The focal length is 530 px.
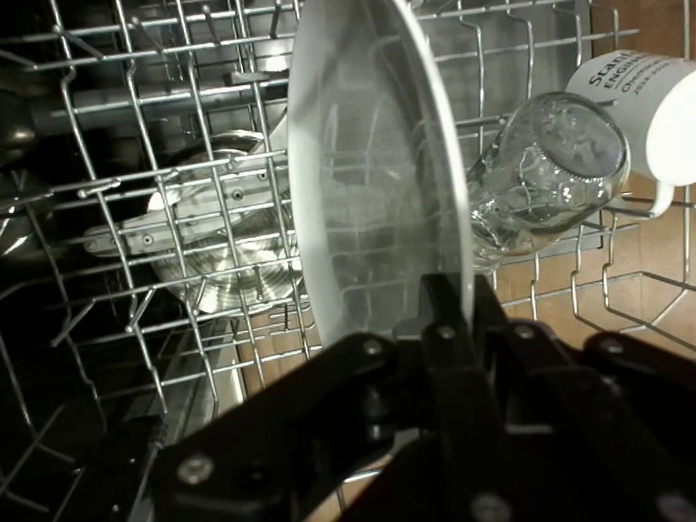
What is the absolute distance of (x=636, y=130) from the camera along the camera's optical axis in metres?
0.35

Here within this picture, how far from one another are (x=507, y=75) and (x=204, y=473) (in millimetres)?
410

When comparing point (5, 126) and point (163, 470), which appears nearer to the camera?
point (163, 470)

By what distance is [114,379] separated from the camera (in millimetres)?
436

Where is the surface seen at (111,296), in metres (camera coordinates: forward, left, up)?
(0.408, 0.179, -0.027)

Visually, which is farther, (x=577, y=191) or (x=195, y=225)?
(x=195, y=225)

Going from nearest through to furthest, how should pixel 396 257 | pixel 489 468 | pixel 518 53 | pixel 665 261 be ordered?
1. pixel 489 468
2. pixel 396 257
3. pixel 518 53
4. pixel 665 261

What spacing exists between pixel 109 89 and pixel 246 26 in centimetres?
10.7

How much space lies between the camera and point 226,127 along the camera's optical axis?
0.42m

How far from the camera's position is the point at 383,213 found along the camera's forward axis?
22.1cm

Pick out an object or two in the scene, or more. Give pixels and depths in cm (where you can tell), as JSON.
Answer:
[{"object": "metal pan", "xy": [228, 254], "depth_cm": 44.2}, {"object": "white mug", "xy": [641, 109], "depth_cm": 34.7}, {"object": "plate", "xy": [366, 174], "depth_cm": 22.7}, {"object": "clear glass", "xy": [547, 167]}]

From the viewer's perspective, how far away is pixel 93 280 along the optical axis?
1.366 ft

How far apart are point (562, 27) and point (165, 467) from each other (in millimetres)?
453

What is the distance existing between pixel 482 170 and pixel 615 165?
0.08 metres

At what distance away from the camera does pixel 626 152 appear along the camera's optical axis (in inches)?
11.79

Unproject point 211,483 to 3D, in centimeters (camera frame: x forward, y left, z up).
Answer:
(8.3, 2.1, -3.4)

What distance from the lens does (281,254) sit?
450 mm

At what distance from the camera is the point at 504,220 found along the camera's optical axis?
1.123 feet
